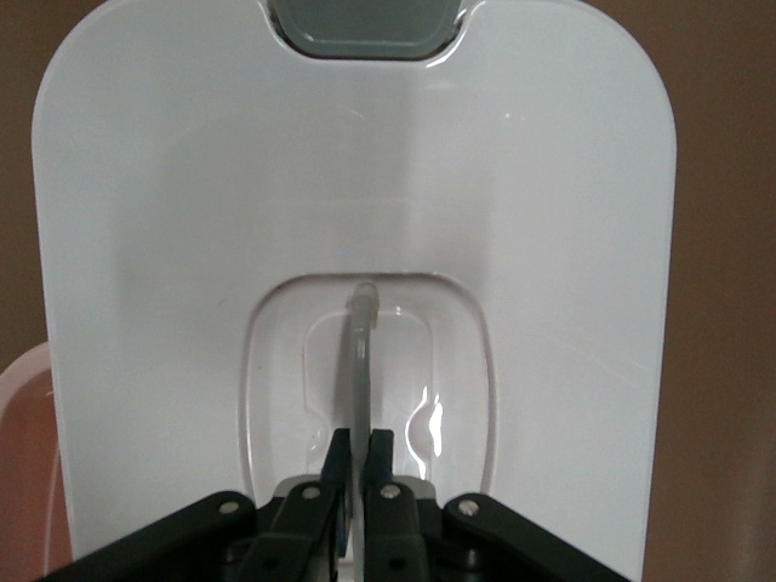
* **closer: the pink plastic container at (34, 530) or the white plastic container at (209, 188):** the white plastic container
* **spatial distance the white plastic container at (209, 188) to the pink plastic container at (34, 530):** 21.7 cm
